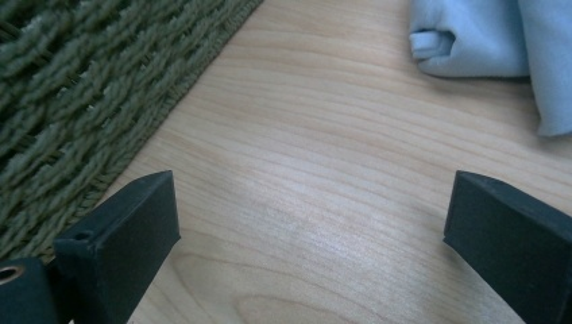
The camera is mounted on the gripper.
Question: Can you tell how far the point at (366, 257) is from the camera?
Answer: 10.3 cm

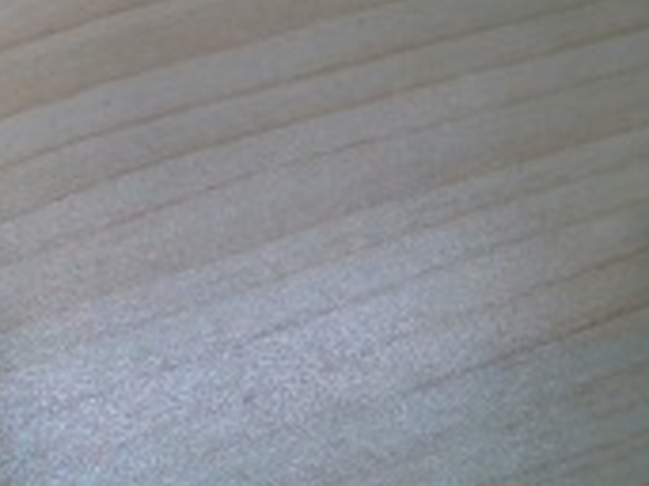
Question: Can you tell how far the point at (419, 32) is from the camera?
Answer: 12.8 cm

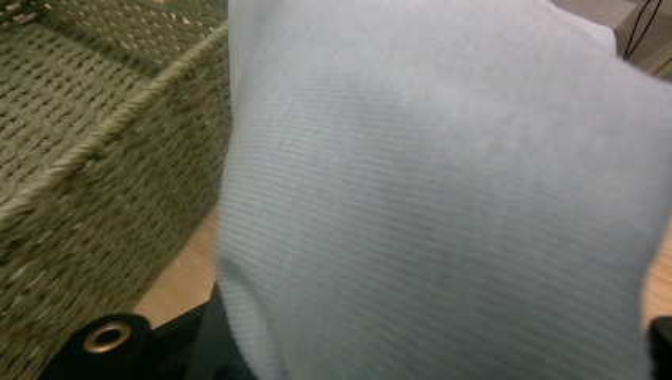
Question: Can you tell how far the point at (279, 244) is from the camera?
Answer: 6.0 cm

